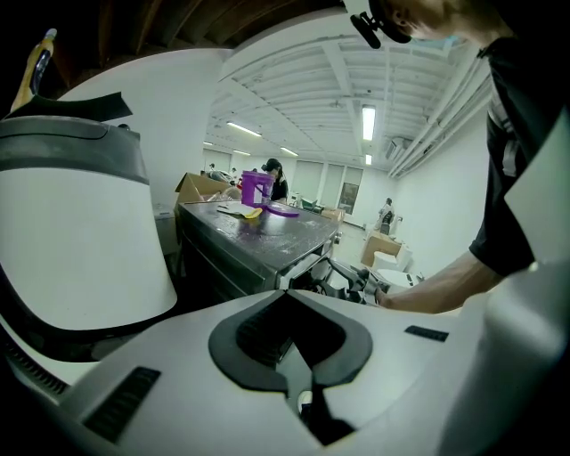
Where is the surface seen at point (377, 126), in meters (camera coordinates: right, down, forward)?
(1.886, -2.029, 2.014)

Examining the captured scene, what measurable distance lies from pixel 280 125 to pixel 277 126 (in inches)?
5.56

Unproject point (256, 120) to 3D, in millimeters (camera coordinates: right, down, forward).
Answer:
(-718, -2854, 3048)

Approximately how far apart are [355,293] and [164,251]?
47.39 inches

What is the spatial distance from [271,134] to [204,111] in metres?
3.531

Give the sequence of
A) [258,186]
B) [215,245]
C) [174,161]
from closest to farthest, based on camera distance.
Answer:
[215,245]
[258,186]
[174,161]

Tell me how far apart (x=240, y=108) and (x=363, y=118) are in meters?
2.585

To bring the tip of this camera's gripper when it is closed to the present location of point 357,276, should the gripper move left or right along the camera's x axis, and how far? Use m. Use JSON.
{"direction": "right", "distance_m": 0.170}

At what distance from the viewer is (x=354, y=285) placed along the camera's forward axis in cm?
28.2

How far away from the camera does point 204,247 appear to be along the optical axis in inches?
14.28

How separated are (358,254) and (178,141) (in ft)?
12.422

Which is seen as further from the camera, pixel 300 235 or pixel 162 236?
pixel 162 236

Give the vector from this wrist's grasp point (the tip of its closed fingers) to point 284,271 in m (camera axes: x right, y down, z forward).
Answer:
(-0.006, 0.026, 0.122)

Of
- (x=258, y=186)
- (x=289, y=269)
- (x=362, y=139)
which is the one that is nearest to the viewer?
(x=289, y=269)

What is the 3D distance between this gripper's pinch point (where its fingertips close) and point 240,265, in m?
0.189

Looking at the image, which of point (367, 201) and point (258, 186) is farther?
point (367, 201)

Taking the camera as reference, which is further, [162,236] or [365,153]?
[365,153]

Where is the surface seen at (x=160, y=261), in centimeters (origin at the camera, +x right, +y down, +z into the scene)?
(-26.4, 7.5, 22.5)

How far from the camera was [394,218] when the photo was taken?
356.6 cm

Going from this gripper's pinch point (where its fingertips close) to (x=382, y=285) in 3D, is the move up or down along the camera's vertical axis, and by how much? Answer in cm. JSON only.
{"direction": "down", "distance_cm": 10.1}

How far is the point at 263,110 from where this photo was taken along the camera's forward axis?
8.158ft

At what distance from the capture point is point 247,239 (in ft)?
1.005

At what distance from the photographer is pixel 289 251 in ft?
0.933

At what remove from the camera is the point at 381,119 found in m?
1.753

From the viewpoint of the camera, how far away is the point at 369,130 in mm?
1816

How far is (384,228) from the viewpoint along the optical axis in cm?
351.5

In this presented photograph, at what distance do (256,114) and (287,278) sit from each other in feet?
12.463
